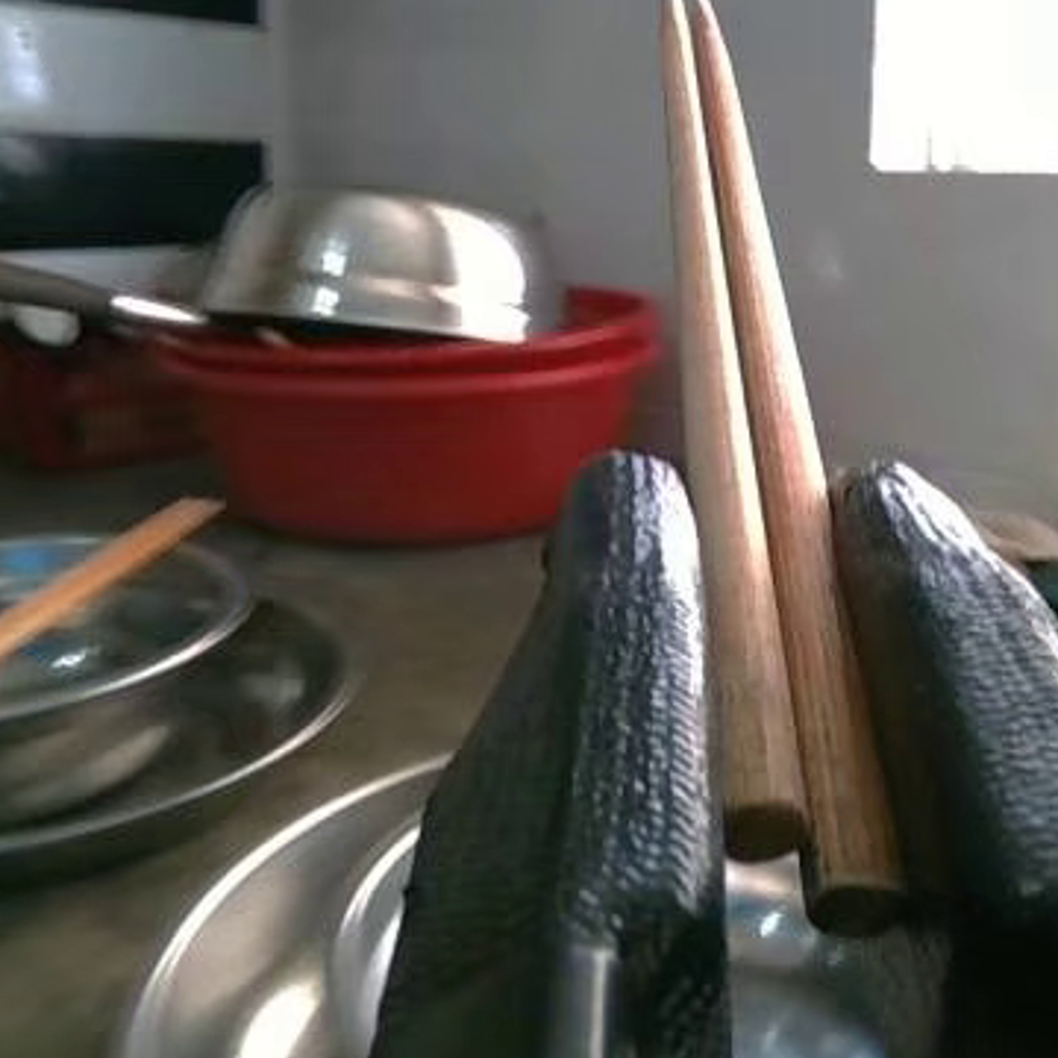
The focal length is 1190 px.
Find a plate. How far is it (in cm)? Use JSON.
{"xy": [268, 692], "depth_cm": 37.1}
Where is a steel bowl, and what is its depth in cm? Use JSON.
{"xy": [307, 257], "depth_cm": 60.4}
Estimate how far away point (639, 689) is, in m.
0.066
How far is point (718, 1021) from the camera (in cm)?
6.1
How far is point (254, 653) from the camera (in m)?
0.383
